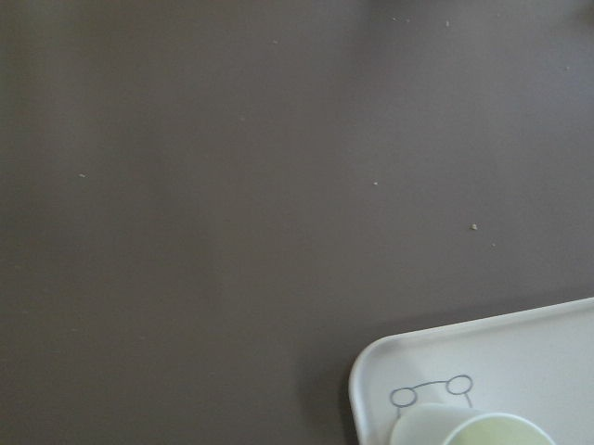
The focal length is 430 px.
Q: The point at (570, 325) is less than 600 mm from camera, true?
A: yep
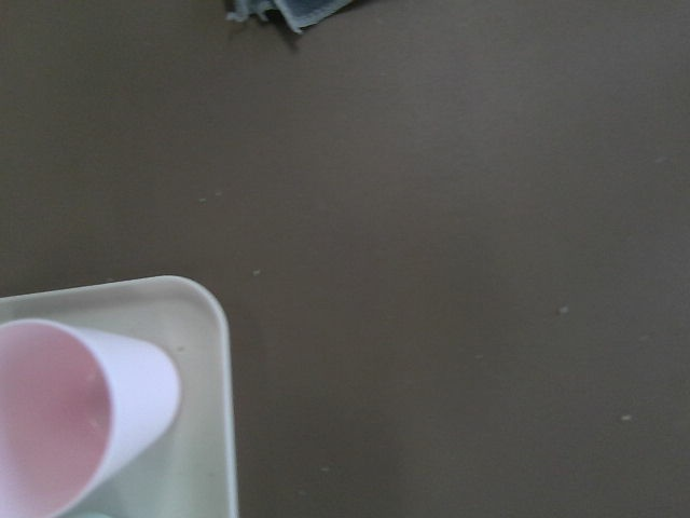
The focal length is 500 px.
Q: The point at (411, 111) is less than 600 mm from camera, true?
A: yep
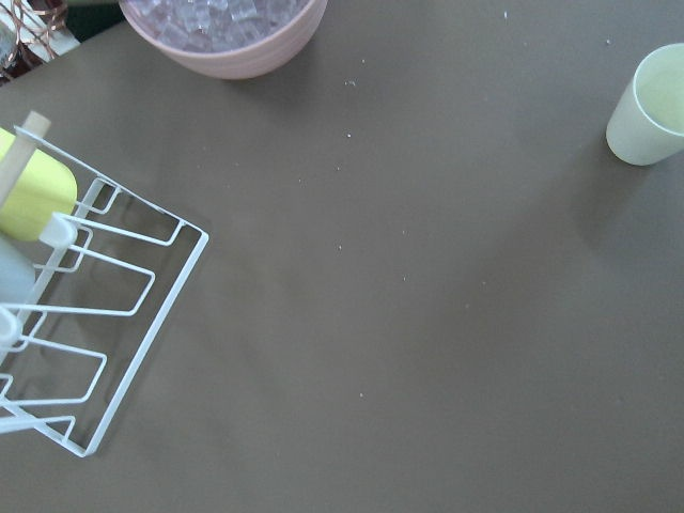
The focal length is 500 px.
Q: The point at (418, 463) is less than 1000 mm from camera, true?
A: yep
